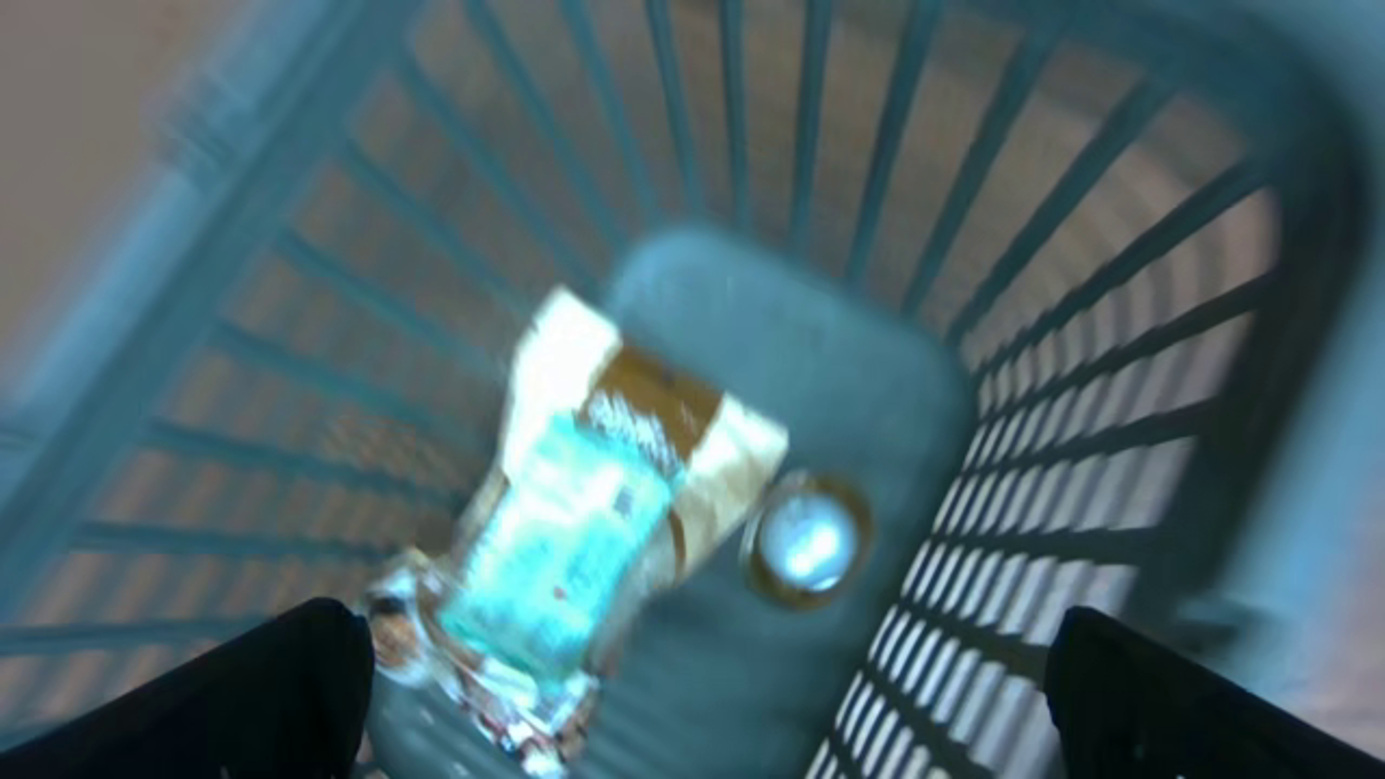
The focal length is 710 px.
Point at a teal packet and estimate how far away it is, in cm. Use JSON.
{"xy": [585, 507], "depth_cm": 35.6}
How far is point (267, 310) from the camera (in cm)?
23.5
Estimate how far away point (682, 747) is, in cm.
37.6
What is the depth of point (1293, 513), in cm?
13.5
